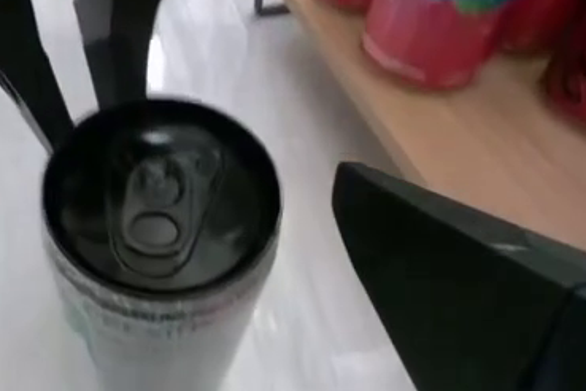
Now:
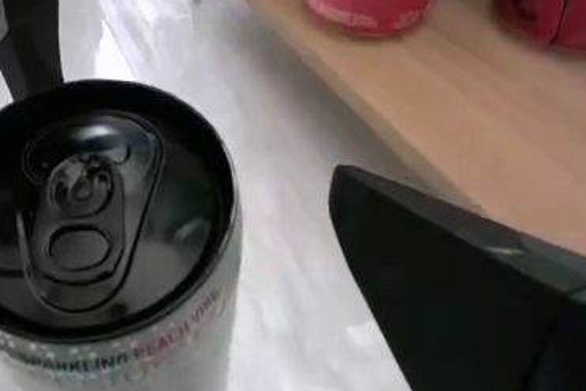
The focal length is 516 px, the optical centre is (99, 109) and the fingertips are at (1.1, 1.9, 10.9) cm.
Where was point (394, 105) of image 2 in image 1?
[426, 156]
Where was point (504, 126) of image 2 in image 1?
[525, 194]
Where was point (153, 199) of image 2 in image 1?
[214, 203]
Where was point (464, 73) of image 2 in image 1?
[498, 138]
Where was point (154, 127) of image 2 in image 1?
[220, 145]
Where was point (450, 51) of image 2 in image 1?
[490, 115]
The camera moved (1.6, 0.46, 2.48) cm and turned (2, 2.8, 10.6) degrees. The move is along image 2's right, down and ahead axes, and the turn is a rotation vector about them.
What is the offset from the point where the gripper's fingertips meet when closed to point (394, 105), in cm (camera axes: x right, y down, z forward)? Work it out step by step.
Same point in image 1: (426, 156)
Lens distortion: small
With the camera's turn undone = (426, 156) rotated by (-2, -2.8, -10.6) degrees = (397, 115)
Shift in y = 115 - 105 = 10 px
Pixels from centre = 115 - 109 = 6 px
Depth = (focal length × move down - pixels from centre × move ahead) / shift = (516 × 0.46 - 6 × 2.48) / 10 = (237.36 - 14.88) / 10 = 222.48 / 10 = 22.2 cm
Right of the camera = (x - centre x) × depth / focal length = (394 - 99) × 22.2 / 516 = 12.7 cm
Down from the camera = (y - centre y) × depth / focal length = (105 - 109) × 22.2 / 516 = -0.2 cm
Offset = (right, down, depth) - fingertips = (12.7, -0.2, 22.2) - (1.1, 1.9, 10.9) = (11.6, -2.1, 11.3) cm
Between the fingers? no
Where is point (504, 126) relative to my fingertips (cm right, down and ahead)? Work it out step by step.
Same point in image 1: (525, 194)
Lens distortion: small
With the camera's turn undone = (525, 194) rotated by (-2, -2.8, -10.6) degrees = (495, 134)
Shift in x = 495 - 504 = -9 px, too small to triangulate
Depth ≈ 21.3 cm
Right of the camera ≈ 17.0 cm
Down from the camera ≈ 0.7 cm
Offset = (right, down, depth) - fingertips = (17.0, 0.7, 21.3) - (1.1, 1.9, 10.9) = (15.9, -1.2, 10.4) cm
Between the fingers? no
